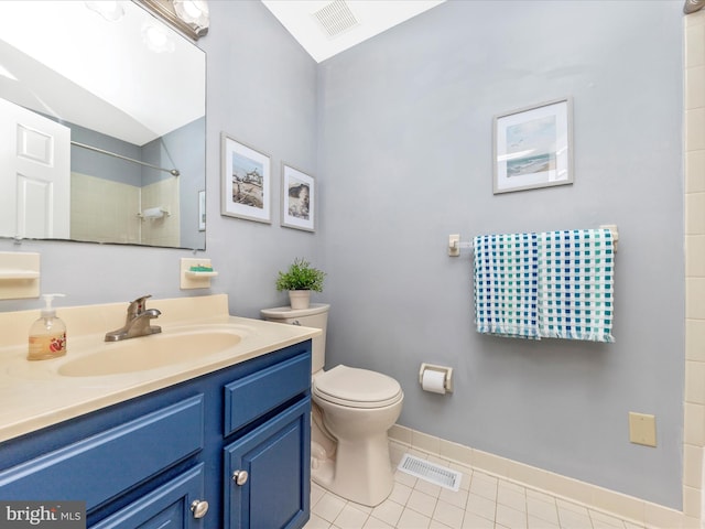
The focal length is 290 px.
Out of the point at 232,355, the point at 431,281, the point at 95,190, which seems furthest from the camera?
the point at 431,281

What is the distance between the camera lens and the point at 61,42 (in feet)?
3.04

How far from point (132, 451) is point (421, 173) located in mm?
1594

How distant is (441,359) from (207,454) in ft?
3.87

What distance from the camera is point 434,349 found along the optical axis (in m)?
1.57

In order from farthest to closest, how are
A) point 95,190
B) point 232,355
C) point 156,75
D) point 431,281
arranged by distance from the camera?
point 431,281, point 156,75, point 95,190, point 232,355

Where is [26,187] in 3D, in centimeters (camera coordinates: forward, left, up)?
(85, 95, 22)

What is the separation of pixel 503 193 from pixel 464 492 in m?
1.41

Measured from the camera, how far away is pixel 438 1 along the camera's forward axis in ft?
5.12

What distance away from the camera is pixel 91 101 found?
985 millimetres

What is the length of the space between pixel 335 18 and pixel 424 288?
1.61 metres

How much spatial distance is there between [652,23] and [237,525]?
7.45 ft

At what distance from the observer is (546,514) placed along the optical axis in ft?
3.98

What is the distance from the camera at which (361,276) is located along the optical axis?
1.80 metres

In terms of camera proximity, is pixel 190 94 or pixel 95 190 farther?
pixel 190 94

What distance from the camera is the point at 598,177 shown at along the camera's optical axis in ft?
4.06

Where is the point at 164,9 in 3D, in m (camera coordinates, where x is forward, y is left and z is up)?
(1.17, 0.76, 1.03)

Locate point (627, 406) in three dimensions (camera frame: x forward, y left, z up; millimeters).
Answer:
(1197, -1135, -584)

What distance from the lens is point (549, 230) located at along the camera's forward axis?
51.9 inches

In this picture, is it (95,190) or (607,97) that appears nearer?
(95,190)

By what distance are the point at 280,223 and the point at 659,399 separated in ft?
6.17

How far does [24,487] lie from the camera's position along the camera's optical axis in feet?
1.42

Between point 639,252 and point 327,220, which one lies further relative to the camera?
point 327,220
